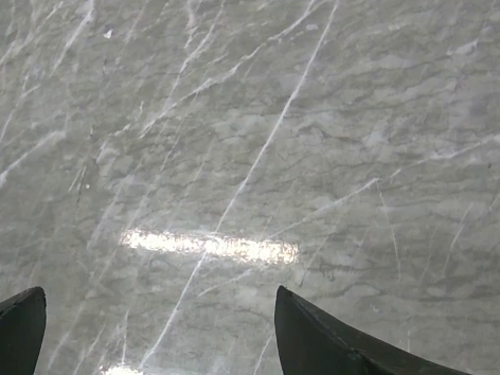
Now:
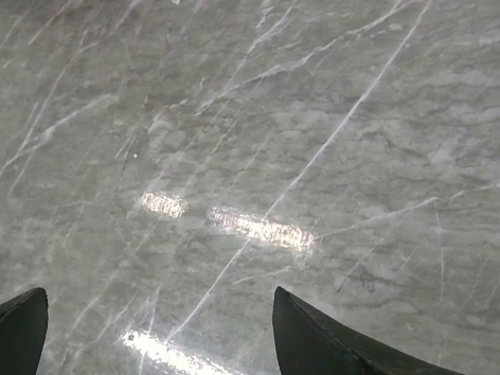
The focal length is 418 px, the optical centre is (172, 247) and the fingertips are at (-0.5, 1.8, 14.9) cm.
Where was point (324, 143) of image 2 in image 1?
[264, 144]
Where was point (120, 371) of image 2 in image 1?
out of view
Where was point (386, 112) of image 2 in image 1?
[316, 106]
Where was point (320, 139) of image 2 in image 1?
[260, 141]
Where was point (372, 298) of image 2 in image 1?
[334, 286]
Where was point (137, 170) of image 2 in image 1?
[91, 199]
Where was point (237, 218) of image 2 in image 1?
[193, 230]
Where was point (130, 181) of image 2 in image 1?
[86, 212]
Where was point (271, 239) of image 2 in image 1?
[228, 245]
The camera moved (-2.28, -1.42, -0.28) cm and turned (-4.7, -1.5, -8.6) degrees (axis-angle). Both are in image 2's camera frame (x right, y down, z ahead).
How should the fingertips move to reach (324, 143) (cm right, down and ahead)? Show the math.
Match in image 1: (264, 144)
Lens distortion: small
With the camera's turn undone = (264, 144) rotated by (4.7, 1.5, 8.6) degrees = (295, 122)
Parallax in x = 295 − 324 = -29 px
Pixels from centre = 295 − 172 = 123 px
Depth = (focal length × move right − pixels from centre × move ahead) ÷ parallax = (418 × (-2.28) − 123 × (-0.28)) ÷ (-29) = (-953.04 − (-34.44)) ÷ (-29) = -918.6 ÷ (-29) = 31.7 cm
Right of the camera = (x − centre x) × depth ÷ focal length = (324 − 172) × 31.7 ÷ 418 = 11.5 cm
Down from the camera = (y − centre y) × depth ÷ focal length = (143 − 247) × 31.7 ÷ 418 = -7.9 cm
Offset = (right, down, depth) − fingertips = (11.5, -7.9, 31.7) − (-0.5, 1.8, 14.9) = (12.0, -9.7, 16.8) cm
Between the fingers? no
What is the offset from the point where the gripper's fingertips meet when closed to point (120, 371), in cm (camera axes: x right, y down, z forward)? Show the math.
Match in image 1: out of view, so can't triangulate
Depth ≈ 36.0 cm
Right of the camera = (x − centre x) × depth ÷ focal length = (120 − 172) × 36.0 ÷ 418 = -4.5 cm
Down from the camera = (y − centre y) × depth ÷ focal length = (371 − 247) × 36.0 ÷ 418 = 10.7 cm
Offset = (right, down, depth) − fingertips = (-4.5, 10.7, 36.0) − (-0.5, 1.8, 14.9) = (-4.0, 8.9, 21.1) cm
Between the fingers? no
